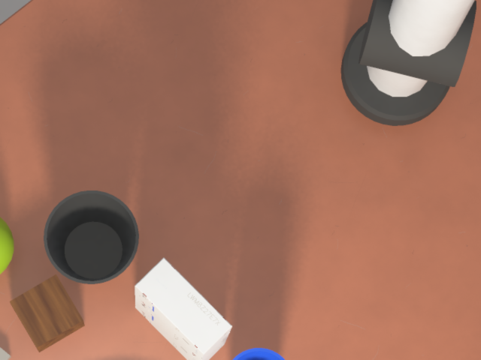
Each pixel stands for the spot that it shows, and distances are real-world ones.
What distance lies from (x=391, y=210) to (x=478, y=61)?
0.596ft

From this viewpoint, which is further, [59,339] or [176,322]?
[59,339]

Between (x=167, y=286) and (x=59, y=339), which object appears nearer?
(x=167, y=286)

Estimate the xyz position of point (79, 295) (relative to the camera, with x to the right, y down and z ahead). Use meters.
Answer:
(-0.162, 0.117, 2.016)

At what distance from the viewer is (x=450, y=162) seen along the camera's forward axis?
205.9 cm

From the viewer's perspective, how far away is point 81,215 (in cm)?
199.9

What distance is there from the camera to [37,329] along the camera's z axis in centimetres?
195.5

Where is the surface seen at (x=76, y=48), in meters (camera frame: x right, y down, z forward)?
(-0.168, -0.135, 2.060)

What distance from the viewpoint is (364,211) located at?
204.5cm

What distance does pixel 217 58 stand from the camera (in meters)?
2.066

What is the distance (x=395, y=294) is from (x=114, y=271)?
0.941 feet

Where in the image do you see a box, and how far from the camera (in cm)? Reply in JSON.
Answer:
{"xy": [180, 313], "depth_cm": 183.6}

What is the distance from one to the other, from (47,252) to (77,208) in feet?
0.220

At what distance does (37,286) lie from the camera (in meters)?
1.962

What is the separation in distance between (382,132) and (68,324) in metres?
0.381

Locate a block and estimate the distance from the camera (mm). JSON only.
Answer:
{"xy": [47, 313], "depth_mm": 1958}

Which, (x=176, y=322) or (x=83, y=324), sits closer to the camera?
(x=176, y=322)

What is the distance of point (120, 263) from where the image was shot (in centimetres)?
200.0

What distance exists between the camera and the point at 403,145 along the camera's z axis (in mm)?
2059
